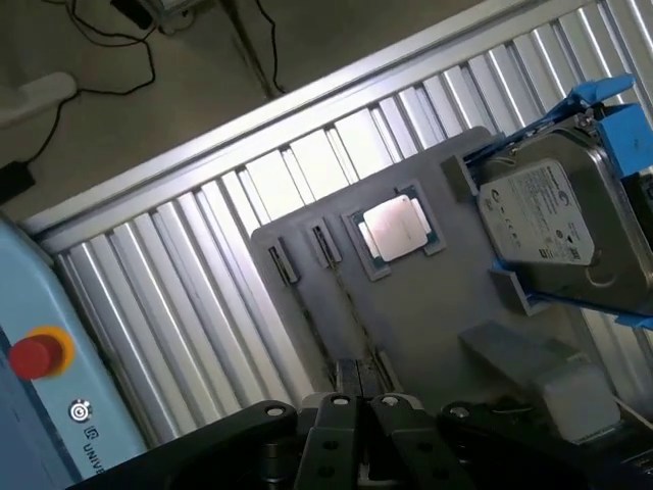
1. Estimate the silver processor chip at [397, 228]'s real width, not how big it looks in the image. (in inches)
2.0 inches.
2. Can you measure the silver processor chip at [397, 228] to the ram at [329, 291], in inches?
2.9 inches.
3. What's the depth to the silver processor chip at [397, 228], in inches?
12.0 inches.
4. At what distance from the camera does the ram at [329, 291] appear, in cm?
31.9 centimetres.
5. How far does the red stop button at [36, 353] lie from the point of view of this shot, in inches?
10.6 inches.
